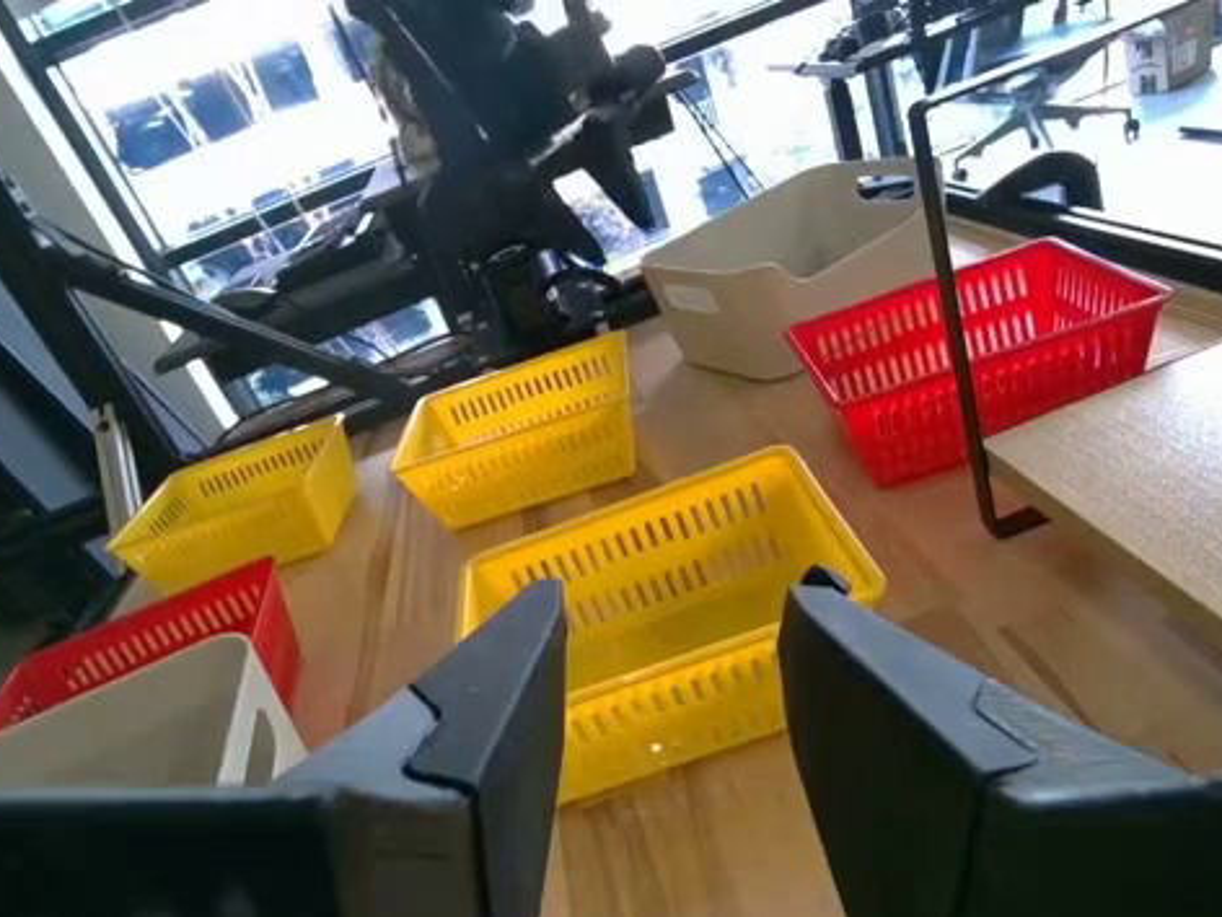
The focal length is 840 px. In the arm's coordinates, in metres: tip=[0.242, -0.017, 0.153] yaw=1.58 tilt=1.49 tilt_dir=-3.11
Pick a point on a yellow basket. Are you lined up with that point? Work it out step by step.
Yellow basket: at (658, 597)
Where the gripper would land if lowered vertically: below the image
Gap right in the image ≈ -0.034 m
Gap up in the image ≈ 0.233 m
Image right, in the arm's axes = (cos(yaw), sin(yaw)) = (cos(1.58), sin(1.58)) = (-0.009, 1.000)
Image up, in the arm's axes = (-sin(yaw), cos(yaw)) = (-1.000, -0.009)
Move = gap right * image right + gap up * image up = -0.034 * (-0.009, 1.000) + 0.233 * (-1.000, -0.009) = (-0.233, -0.036) m
Target = tip + move = (0.242, -0.017) + (-0.233, -0.036) = (0.009, -0.053) m
Length of the move = sqrt((-0.233)^2 + (-0.036)^2) = 0.236 m
Lined up (within 0.02 m)? 0.236 >= 0.02, so no
